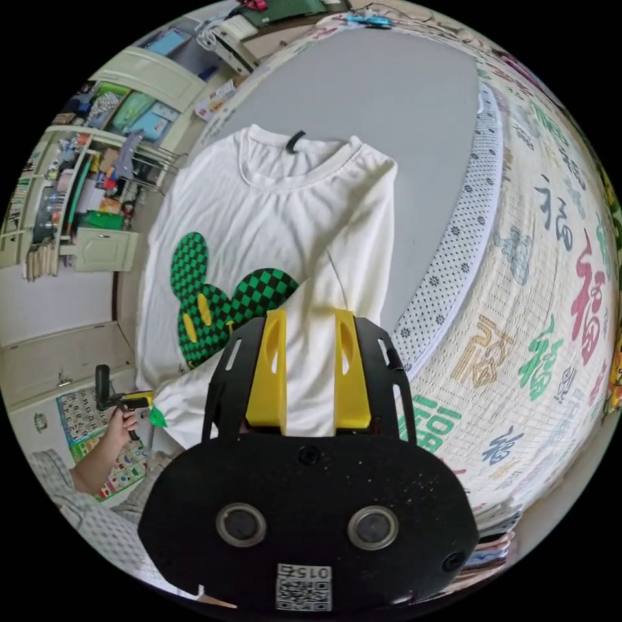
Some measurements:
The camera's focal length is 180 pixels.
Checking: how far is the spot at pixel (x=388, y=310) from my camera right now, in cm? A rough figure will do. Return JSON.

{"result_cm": 19}

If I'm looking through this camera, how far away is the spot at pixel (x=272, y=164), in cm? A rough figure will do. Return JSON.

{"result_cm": 20}

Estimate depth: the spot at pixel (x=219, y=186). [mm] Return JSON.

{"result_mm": 234}

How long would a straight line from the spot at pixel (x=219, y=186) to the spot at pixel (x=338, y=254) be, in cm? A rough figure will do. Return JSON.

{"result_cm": 24}

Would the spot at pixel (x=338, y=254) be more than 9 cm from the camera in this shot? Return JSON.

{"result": true}

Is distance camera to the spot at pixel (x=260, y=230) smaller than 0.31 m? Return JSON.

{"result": true}

